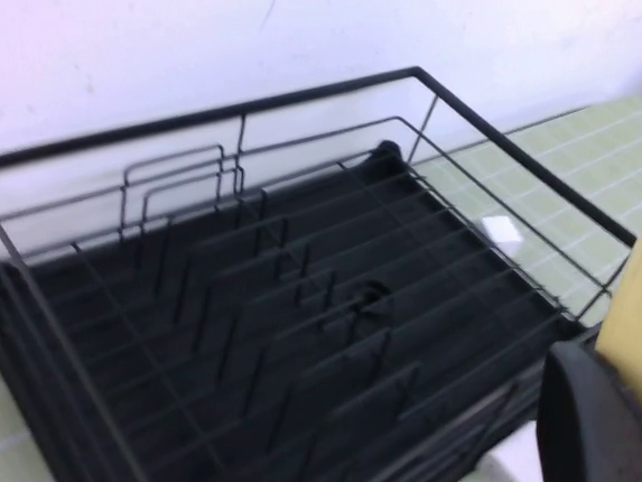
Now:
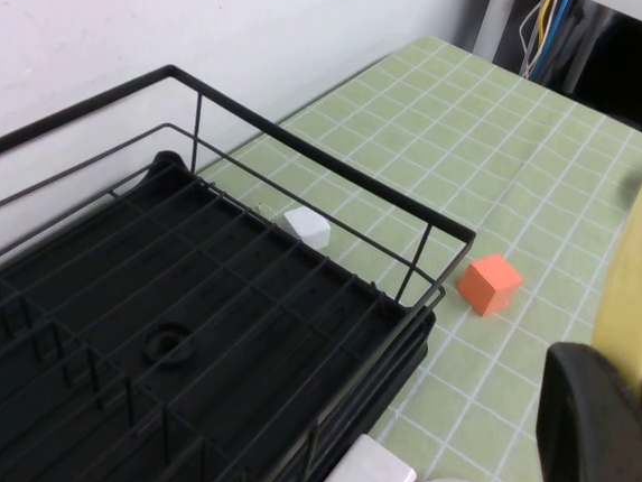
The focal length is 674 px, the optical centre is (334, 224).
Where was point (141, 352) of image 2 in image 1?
[349, 297]
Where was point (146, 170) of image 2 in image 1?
[369, 153]
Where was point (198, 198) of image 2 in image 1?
[407, 188]
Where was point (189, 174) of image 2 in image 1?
[404, 165]
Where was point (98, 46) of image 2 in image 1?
[371, 37]
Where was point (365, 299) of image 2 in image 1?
[544, 312]
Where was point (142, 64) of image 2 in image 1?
[396, 61]
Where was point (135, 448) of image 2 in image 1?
[338, 370]
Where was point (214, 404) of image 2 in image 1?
[405, 355]
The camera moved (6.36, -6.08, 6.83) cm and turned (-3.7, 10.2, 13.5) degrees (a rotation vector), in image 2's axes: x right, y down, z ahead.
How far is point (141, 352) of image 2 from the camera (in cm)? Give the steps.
In image 1: (349, 297)
Lens distortion: small
With the camera's turn undone = (349, 297) rotated by (3.7, -10.2, -13.5) degrees = (241, 263)
Disparity in x = 241 - 141 = 100 px
Pixels from centre = 241 - 334 = -93 px
Depth = (focal length · move right - pixels from centre · move ahead) / disparity = (674 · 6.36 - (-93) · 6.83) / 100 = (4286.64 - (-635.19)) / 100 = 4921.83 / 100 = 49.2 cm
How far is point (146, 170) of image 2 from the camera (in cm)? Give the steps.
In image 1: (369, 153)
Lens distortion: small
With the camera's turn undone = (369, 153) rotated by (3.7, -10.2, -13.5) degrees = (226, 116)
Disparity in x = 226 - 146 = 80 px
Pixels from centre = 226 - 334 = -108 px
Depth = (focal length · move right - pixels from centre · move ahead) / disparity = (674 · 6.36 - (-108) · 6.83) / 80 = (4286.64 - (-737.64)) / 80 = 5024.28 / 80 = 62.8 cm
